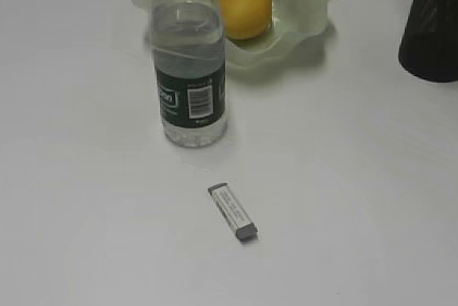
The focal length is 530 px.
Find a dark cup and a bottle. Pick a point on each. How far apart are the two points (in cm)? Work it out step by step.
Dark cup: at (453, 11), depth ≈ 49.3 cm
Bottle: at (186, 20), depth ≈ 40.1 cm
Offset in the image plane ≈ 23.7 cm
Depth offset = 49.3 − 40.1 = 9.2 cm
Total distance = √(offset in the image plane² + depth offset²) = √(23.7² + 9.2²) = 25.4 cm
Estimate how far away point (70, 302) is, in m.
0.38
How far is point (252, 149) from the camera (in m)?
0.48
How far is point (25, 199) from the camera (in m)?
0.44
